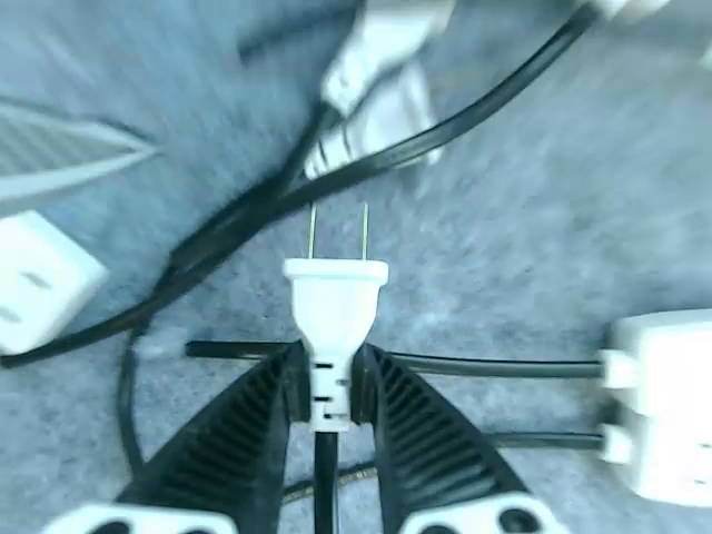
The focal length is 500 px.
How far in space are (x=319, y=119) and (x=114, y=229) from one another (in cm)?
6.4

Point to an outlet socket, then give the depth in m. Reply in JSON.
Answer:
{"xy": [39, 278], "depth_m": 0.122}

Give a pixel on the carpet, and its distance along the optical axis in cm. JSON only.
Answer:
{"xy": [535, 221], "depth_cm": 14.8}

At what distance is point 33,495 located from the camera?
14.8 centimetres

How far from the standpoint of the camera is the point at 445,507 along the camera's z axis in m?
0.08

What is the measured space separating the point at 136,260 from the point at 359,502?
100 millimetres

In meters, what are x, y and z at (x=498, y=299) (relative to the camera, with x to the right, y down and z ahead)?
(0.040, 0.010, 0.151)

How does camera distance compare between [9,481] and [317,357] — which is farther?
[9,481]

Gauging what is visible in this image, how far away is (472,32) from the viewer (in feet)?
0.44

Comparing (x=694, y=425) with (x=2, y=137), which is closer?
(x=2, y=137)

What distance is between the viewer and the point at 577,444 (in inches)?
6.36

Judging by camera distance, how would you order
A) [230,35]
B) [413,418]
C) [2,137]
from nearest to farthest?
[2,137]
[413,418]
[230,35]

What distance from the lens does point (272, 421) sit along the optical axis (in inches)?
3.92

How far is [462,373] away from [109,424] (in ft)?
0.34

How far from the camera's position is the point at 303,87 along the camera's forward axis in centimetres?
13.5

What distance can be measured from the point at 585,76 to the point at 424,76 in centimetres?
4.6

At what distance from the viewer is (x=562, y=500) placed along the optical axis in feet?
0.55

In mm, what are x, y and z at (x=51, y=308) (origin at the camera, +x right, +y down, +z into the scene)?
(-79, 10, 126)

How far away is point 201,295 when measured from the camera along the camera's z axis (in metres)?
0.14
